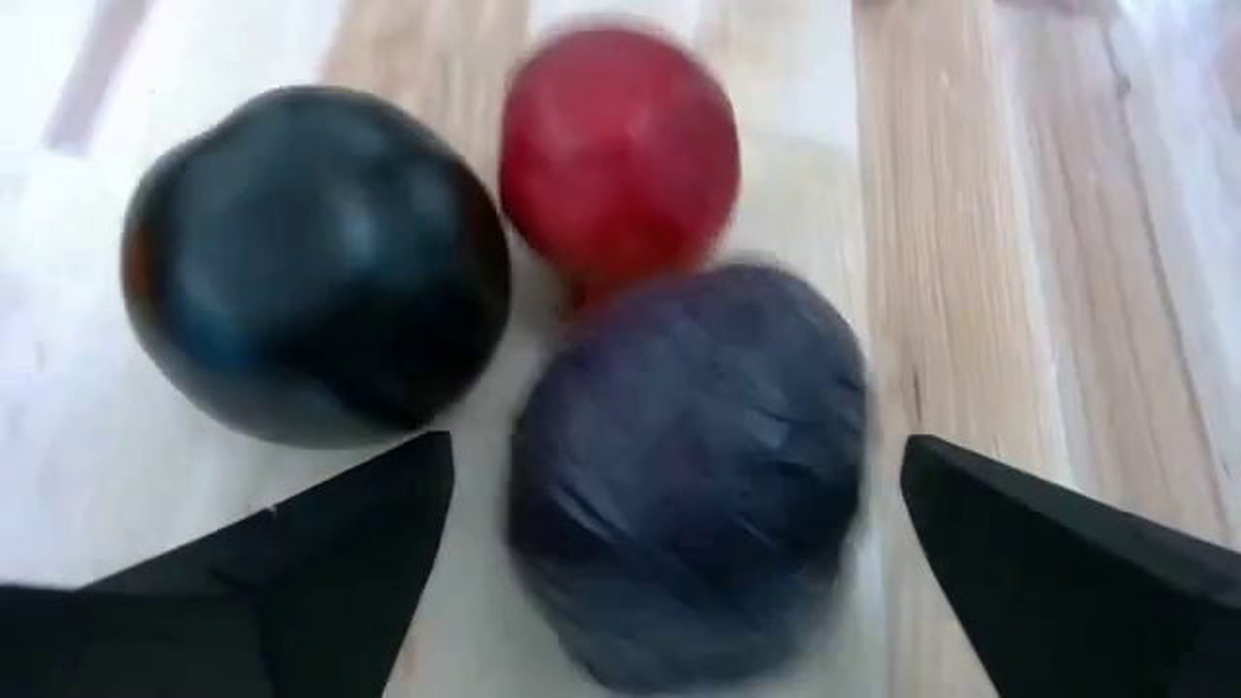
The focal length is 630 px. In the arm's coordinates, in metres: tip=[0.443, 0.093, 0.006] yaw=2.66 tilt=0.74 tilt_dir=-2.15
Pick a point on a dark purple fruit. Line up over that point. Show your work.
Dark purple fruit: pixel (689, 493)
Where the gripper would land: (682, 459)
Offset right in the picture ≈ -0.006 m
Offset up in the picture ≈ -0.011 m
Picture right, in the arm's axes = (cos(yaw), sin(yaw)) = (cos(2.66), sin(2.66)) = (-0.886, 0.463)
Picture up, in the arm's axes = (-sin(yaw), cos(yaw)) = (-0.463, -0.886)
Move = offset right × picture right + offset up × picture up = -0.006 × (-0.886, 0.463) + (-0.011) × (-0.463, -0.886) = (0.010, 0.007) m
New position = tip + move = (0.443, 0.093) + (0.010, 0.007) = (0.453, 0.100) m
Length of the move = √(0.010² + 0.007²) = 0.012 m
Lined up already (within 0.02 m)? 0.012 < 0.02, so yes
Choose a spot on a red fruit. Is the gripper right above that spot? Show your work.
Red fruit: pixel (623, 144)
Where the gripper would land: (682, 459)
Offset right in the picture ≈ -0.013 m
Offset up in the picture ≈ 0.043 m
Picture right, in the arm's axes = (cos(yaw), sin(yaw)) = (cos(2.66), sin(2.66)) = (-0.886, 0.463)
Picture up, in the arm's axes = (-sin(yaw), cos(yaw)) = (-0.463, -0.886)
Move = offset right × picture right + offset up × picture up = -0.013 × (-0.886, 0.463) + 0.043 × (-0.463, -0.886) = (-0.008, -0.044) m
New position = tip + move = (0.443, 0.093) + (-0.008, -0.044) = (0.435, 0.049) m
Length of the move = √((-0.008)² + (-0.044)²) = 0.045 m
Lined up (within 0.02 m)? 0.045 ≥ 0.02, so no
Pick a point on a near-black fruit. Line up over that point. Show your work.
Near-black fruit: pixel (311, 262)
Where the gripper would land: (682, 459)
Offset right in the picture ≈ -0.054 m
Offset up in the picture ≈ 0.017 m
Picture right, in the arm's axes = (cos(yaw), sin(yaw)) = (cos(2.66), sin(2.66)) = (-0.886, 0.463)
Picture up, in the arm's axes = (-sin(yaw), cos(yaw)) = (-0.463, -0.886)
Move = offset right × picture right + offset up × picture up = -0.054 × (-0.886, 0.463) + 0.017 × (-0.463, -0.886) = (0.040, -0.040) m
New position = tip + move = (0.443, 0.093) + (0.040, -0.040) = (0.483, 0.053) m
Length of the move = √(0.040² + (-0.040)²) = 0.057 m
Lined up already (within 0.02 m)? 0.057 ≥ 0.02, so no
